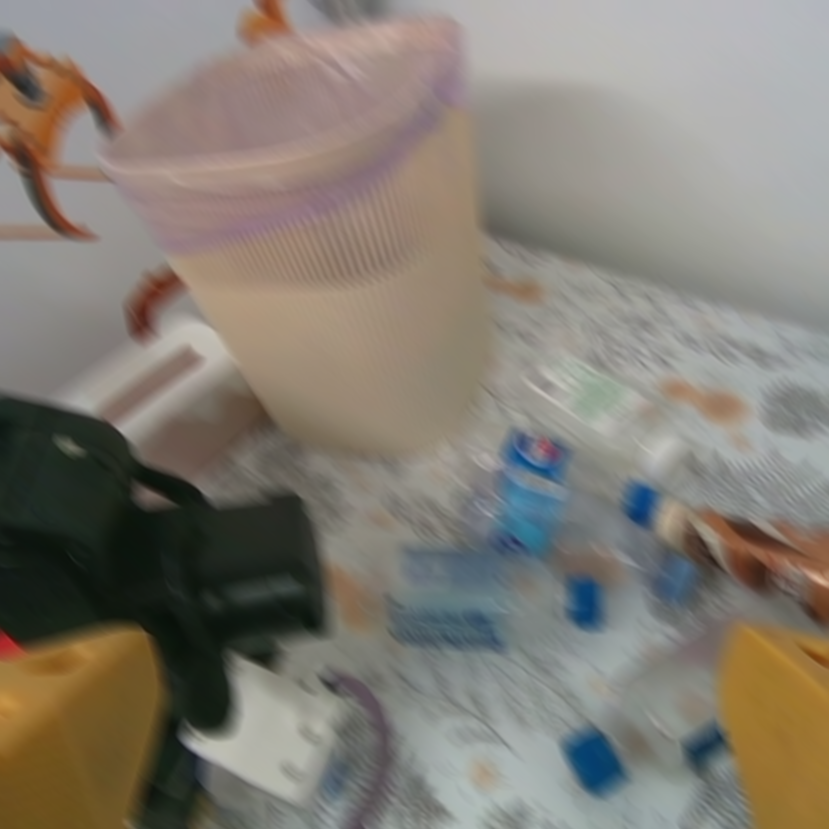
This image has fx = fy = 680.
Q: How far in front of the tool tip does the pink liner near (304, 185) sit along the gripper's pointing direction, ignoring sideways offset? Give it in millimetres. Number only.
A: 365
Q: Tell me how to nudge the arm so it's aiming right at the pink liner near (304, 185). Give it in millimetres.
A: left by 80 and up by 13
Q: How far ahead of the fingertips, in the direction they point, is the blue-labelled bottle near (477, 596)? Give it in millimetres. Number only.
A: 277
